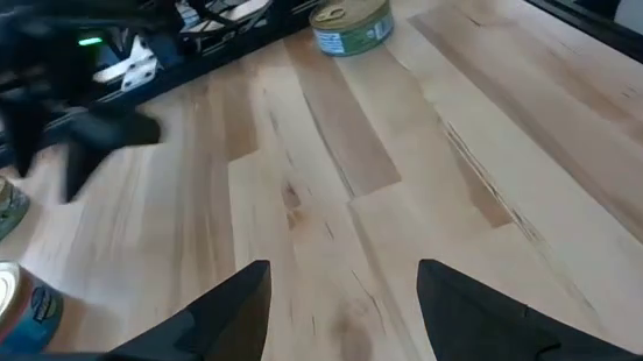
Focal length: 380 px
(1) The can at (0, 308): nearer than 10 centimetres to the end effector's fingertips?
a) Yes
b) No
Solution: b) No
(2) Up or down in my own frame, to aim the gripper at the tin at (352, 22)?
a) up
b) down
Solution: a) up
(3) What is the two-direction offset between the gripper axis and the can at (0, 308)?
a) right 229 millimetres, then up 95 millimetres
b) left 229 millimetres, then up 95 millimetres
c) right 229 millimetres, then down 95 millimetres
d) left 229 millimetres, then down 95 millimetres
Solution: d) left 229 millimetres, then down 95 millimetres
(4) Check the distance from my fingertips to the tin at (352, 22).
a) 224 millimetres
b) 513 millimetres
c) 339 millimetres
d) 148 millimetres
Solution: c) 339 millimetres
